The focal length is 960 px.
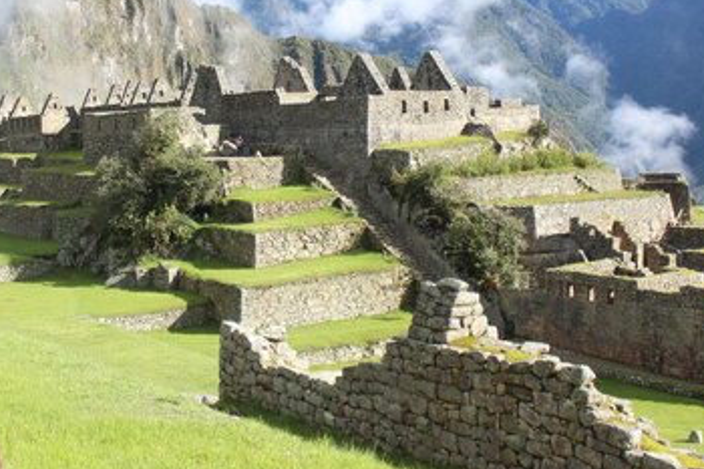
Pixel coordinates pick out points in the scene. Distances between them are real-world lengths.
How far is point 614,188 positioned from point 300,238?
11.3m

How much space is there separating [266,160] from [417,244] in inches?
228

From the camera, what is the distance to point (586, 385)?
26.4 feet

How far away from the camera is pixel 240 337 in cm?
1213

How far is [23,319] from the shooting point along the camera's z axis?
21.5 meters

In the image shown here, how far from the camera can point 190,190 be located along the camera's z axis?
2748 cm

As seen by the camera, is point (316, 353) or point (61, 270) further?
point (61, 270)

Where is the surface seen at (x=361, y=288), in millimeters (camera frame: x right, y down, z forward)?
(224, 1396, 25070)

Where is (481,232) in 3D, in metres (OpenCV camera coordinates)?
(3.44, -0.06, 25.90)

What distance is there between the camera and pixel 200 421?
988 centimetres

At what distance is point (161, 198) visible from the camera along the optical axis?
2739 cm

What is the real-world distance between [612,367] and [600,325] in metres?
1.13

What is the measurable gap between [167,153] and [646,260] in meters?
14.1

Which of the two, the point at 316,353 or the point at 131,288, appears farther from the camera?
the point at 131,288

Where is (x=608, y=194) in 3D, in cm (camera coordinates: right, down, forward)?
(789, -126, 3016)

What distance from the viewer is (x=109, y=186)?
28.4 m

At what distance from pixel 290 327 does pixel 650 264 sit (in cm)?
1096

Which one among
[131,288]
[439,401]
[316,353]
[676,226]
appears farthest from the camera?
[676,226]

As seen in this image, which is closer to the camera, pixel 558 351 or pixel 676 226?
pixel 558 351

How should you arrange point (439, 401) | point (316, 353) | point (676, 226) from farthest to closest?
point (676, 226), point (316, 353), point (439, 401)

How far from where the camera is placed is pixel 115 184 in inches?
1111

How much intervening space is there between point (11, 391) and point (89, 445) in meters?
2.85

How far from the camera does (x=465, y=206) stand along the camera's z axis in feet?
88.1
